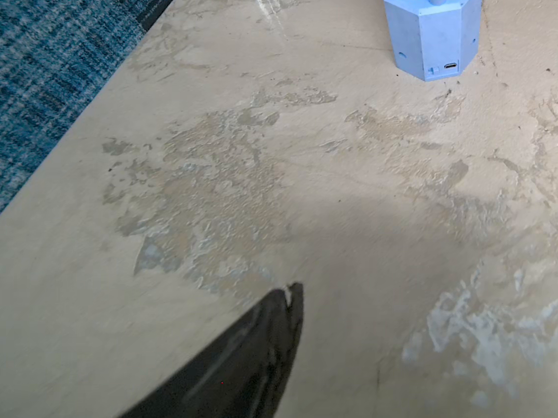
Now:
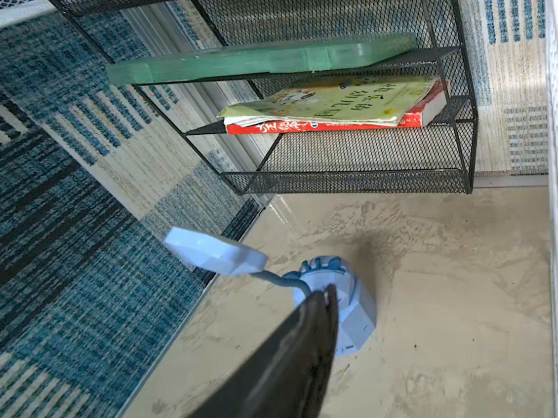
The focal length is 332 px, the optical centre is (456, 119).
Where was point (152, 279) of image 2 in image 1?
out of view
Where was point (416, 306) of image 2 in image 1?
[532, 29]
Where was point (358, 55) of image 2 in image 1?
out of view
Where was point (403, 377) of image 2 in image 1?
[543, 101]
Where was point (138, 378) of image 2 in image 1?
[59, 137]
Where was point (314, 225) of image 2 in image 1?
out of view
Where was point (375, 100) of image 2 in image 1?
out of view
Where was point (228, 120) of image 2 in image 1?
out of view
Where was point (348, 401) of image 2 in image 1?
[467, 127]
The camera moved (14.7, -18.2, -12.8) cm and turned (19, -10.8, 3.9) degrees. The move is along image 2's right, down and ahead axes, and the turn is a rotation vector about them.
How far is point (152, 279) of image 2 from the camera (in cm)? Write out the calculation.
Same point in image 1: out of view, so can't triangulate
Depth: about 43.6 cm
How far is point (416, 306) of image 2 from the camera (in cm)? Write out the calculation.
Same point in image 1: (532, 29)
Lens distortion: small, but non-square pixels can throw off triangulation
Depth: about 37.0 cm
